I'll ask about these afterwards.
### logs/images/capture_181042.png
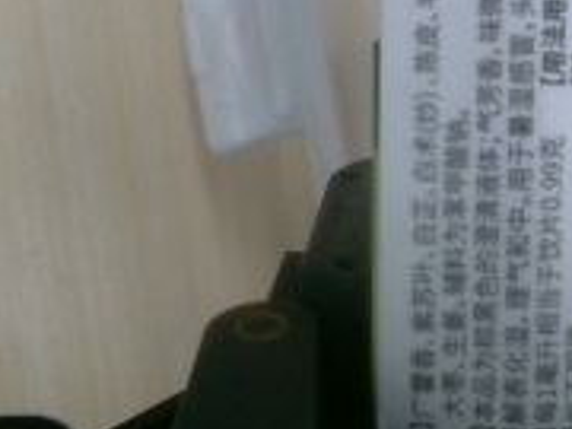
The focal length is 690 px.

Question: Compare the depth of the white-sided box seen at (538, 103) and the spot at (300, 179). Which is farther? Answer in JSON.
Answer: {"result": "spot at (300, 179)"}

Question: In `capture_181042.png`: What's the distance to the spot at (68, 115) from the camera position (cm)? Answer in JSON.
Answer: {"result_cm": 28.2}

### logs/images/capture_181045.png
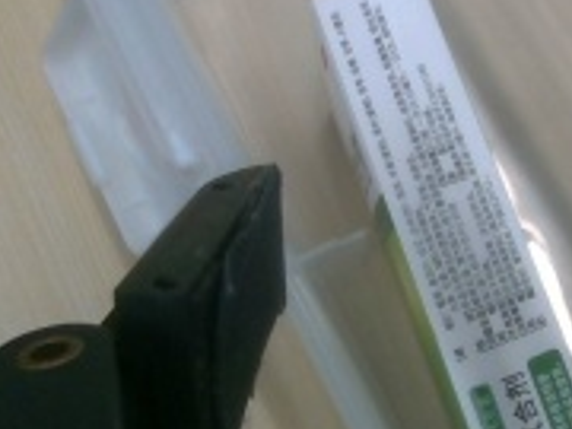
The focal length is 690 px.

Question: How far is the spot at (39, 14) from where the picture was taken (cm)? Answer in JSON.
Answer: {"result_cm": 27.5}

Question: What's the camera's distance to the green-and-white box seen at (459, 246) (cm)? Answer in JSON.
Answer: {"result_cm": 15.0}

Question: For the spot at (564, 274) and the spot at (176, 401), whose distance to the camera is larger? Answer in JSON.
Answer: {"result": "spot at (564, 274)"}

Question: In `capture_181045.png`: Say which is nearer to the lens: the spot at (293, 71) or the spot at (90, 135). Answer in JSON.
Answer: {"result": "spot at (90, 135)"}

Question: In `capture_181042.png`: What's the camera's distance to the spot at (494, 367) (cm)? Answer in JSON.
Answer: {"result_cm": 6.6}

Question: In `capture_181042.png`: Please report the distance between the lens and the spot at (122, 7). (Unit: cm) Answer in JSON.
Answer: {"result_cm": 27.4}

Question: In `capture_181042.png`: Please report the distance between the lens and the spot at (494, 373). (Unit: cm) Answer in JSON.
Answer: {"result_cm": 6.6}

